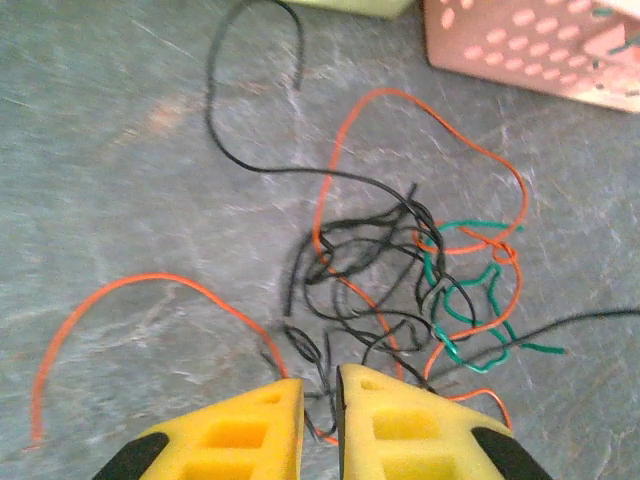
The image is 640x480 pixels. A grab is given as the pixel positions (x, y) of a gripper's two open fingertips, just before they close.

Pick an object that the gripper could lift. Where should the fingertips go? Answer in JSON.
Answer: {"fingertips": [[487, 287], [500, 218]]}

